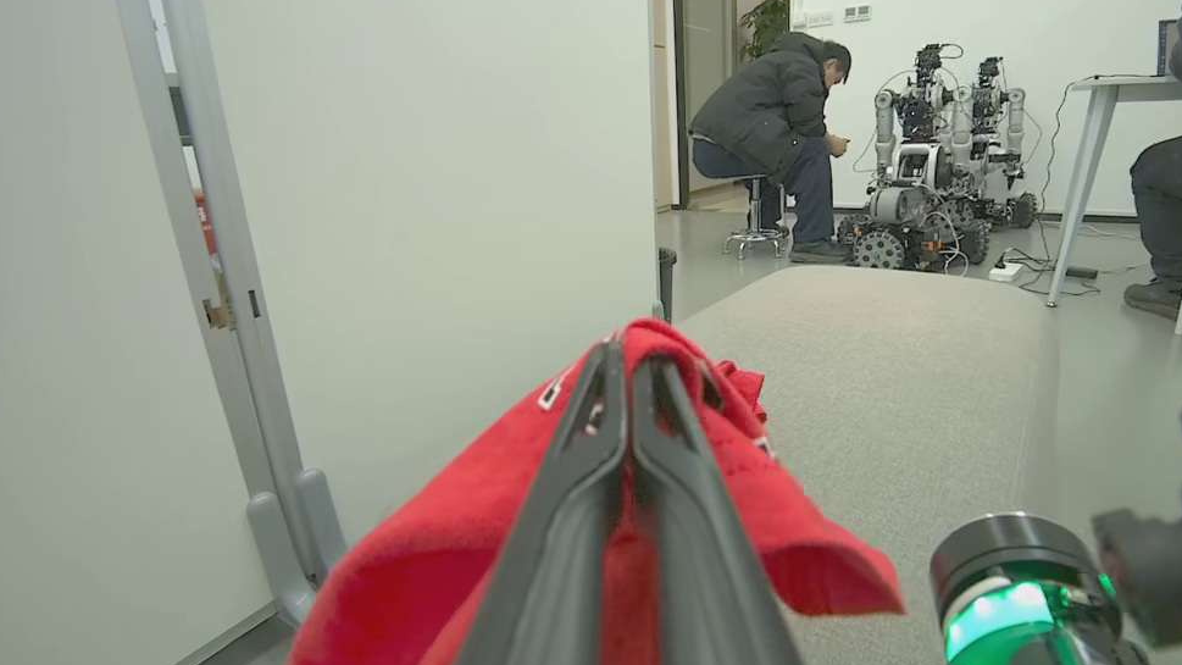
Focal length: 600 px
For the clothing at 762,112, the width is 61 centimeters.
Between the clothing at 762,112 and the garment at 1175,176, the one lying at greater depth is the clothing.
